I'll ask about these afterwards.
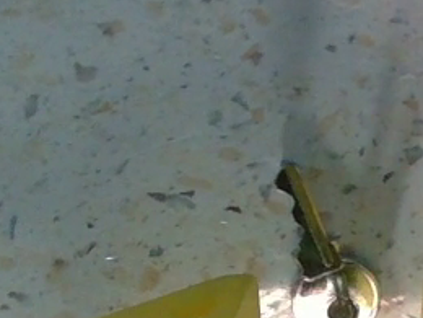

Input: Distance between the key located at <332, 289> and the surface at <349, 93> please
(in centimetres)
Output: 3.2cm
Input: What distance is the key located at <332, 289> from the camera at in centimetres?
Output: 10.2cm
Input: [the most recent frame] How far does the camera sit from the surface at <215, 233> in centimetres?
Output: 10.1cm
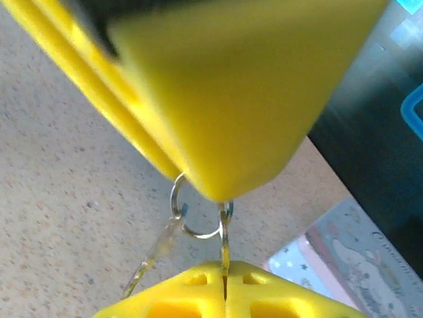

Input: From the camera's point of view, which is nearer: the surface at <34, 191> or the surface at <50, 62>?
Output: The surface at <34, 191>
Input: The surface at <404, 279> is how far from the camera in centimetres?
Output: 37.9cm
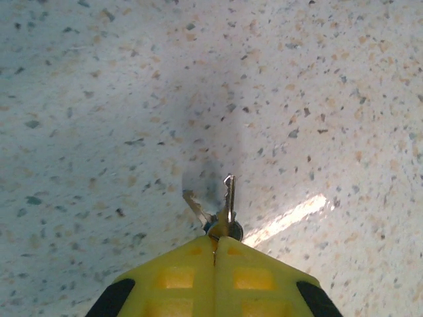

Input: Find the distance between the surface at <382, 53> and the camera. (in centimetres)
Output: 10.1cm
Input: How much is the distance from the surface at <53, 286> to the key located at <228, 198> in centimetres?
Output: 7.2cm
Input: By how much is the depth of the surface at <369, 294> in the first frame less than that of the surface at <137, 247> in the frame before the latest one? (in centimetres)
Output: 23.5cm
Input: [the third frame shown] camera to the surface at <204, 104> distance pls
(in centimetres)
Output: 9.4cm
